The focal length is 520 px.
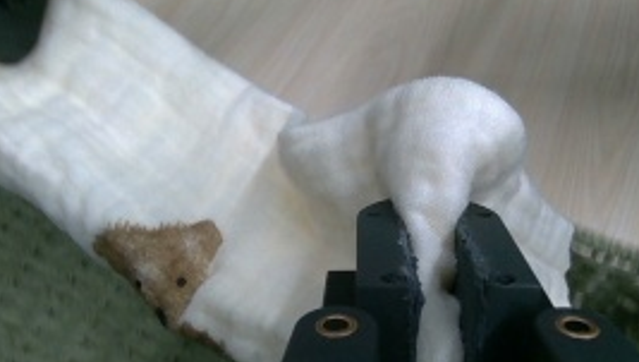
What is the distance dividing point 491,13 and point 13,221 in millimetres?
357

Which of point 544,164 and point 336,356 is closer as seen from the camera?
point 336,356

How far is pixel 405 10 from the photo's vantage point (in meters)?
0.41

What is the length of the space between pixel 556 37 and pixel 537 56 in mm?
27

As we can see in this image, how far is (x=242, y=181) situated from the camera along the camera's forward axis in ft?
0.45

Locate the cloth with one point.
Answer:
(434, 164)

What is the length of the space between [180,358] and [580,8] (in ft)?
1.25

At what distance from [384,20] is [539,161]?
0.530 ft

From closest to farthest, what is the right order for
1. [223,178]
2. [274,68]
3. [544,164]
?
1. [223,178]
2. [544,164]
3. [274,68]

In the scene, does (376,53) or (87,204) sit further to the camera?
(376,53)

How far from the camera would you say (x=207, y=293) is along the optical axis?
0.389 ft

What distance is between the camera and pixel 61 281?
300 mm

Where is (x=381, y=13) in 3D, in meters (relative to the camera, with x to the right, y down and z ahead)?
(0.049, -0.129, 0.404)

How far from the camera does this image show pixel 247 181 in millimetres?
138

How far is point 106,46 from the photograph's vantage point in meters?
0.17

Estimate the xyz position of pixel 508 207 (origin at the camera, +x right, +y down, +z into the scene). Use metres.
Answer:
(0.044, 0.006, 0.116)

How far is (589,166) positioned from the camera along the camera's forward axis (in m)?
0.32

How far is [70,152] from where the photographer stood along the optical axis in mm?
152
